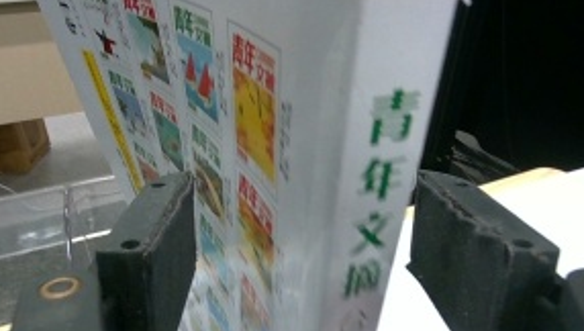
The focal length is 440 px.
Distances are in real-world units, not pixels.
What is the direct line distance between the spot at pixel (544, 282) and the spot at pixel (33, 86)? 1.478 m
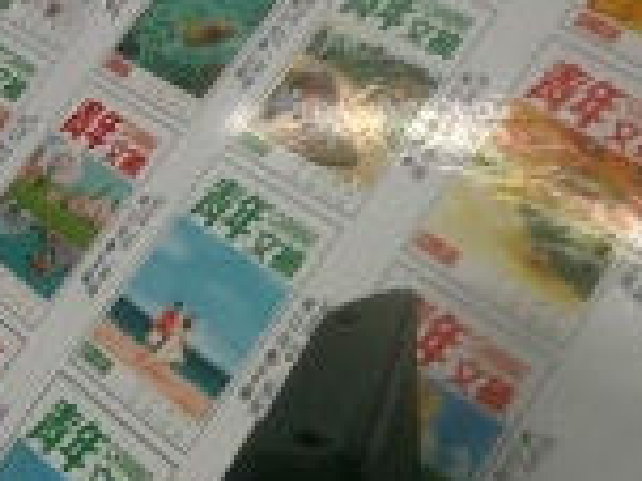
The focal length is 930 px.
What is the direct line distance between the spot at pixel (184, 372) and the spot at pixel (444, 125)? 0.045 m
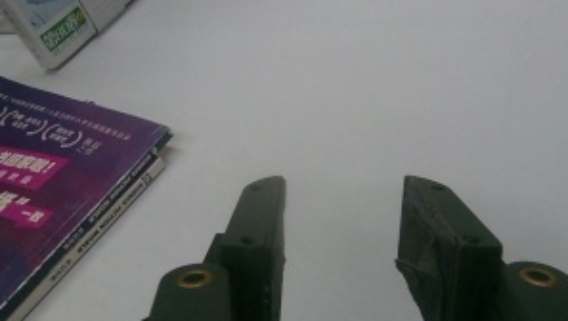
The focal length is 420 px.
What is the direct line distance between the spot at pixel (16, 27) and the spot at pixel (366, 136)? 0.274 m
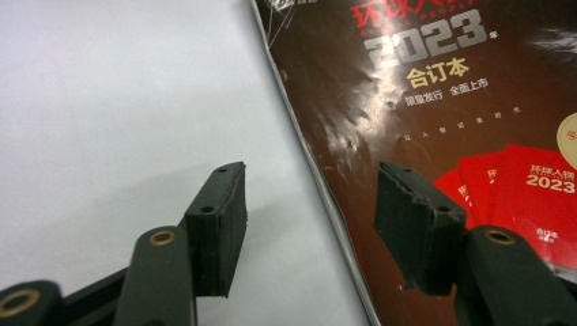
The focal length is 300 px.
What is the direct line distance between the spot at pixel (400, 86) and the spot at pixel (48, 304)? 0.191 m
